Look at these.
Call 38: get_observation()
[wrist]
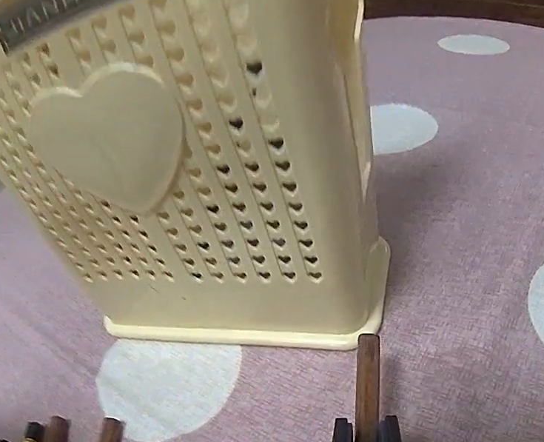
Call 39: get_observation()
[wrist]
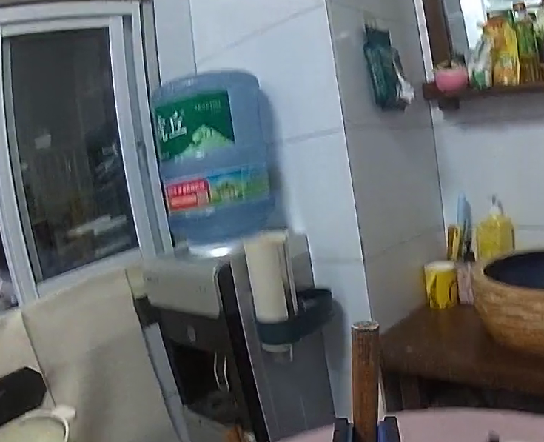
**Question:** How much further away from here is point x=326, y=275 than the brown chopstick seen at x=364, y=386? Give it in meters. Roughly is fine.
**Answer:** 0.98 meters

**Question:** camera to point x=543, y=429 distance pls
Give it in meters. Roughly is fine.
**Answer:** 0.52 meters

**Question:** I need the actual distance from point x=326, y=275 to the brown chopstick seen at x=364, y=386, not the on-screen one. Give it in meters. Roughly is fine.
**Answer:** 0.99 meters

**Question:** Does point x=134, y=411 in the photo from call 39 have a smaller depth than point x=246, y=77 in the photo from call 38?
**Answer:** No

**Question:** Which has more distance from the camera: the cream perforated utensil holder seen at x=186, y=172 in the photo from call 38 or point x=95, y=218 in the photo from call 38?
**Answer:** Point x=95, y=218 in the photo from call 38

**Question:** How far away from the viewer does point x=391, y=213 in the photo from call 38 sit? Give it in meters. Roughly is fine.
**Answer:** 0.22 meters

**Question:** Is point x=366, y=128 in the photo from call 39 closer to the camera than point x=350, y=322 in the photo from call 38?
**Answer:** No

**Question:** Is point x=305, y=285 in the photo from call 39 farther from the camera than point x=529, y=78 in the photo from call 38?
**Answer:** Yes

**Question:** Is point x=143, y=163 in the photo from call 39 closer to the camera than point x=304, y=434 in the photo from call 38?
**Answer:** No

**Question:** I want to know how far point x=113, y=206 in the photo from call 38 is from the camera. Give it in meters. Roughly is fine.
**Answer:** 0.15 meters

